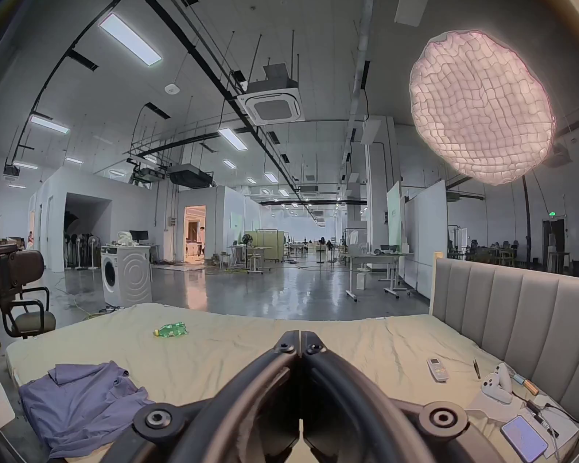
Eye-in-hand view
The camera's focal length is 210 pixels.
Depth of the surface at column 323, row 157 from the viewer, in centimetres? 809.2cm
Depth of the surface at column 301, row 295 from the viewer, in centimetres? 356.2cm
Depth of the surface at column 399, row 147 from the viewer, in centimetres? 644.5cm
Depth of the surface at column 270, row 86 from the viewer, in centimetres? 287.1cm
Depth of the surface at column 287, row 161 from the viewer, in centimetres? 850.0cm
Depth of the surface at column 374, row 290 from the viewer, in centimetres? 366.6cm
